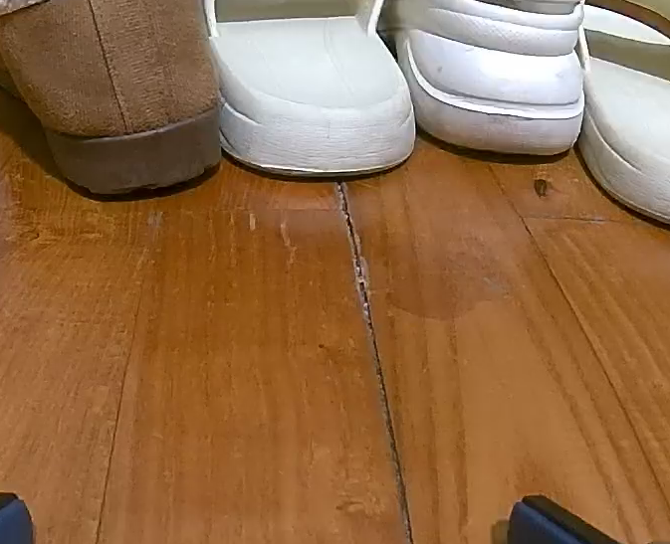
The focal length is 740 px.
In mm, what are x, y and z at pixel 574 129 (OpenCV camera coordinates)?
(108, -65, 321)

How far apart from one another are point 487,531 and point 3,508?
0.11 metres

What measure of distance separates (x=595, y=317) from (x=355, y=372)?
8.7 cm

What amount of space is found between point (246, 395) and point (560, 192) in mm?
179

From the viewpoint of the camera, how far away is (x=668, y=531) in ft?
0.54

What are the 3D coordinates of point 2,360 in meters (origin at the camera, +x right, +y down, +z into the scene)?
(-0.095, 0.024, 0.198)

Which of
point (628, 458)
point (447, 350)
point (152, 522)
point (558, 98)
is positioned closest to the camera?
point (152, 522)

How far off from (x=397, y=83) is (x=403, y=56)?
27 millimetres

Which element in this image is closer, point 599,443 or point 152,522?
point 152,522

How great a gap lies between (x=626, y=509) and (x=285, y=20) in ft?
1.03

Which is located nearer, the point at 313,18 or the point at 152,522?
the point at 152,522

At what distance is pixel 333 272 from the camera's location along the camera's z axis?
24.4cm

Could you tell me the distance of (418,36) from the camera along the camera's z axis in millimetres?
329

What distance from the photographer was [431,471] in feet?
0.58

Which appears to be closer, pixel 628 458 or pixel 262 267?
pixel 628 458

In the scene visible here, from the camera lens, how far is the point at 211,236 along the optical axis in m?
0.26

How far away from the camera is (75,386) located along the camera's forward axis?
0.630 ft

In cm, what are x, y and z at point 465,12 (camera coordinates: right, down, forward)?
(5.8, -11.3, 31.0)

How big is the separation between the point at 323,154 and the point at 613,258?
0.387 feet

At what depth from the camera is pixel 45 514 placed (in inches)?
6.14

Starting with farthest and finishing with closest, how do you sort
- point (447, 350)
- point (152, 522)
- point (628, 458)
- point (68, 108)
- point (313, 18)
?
point (313, 18) → point (68, 108) → point (447, 350) → point (628, 458) → point (152, 522)

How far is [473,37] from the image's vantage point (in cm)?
31.0

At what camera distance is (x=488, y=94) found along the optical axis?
310mm
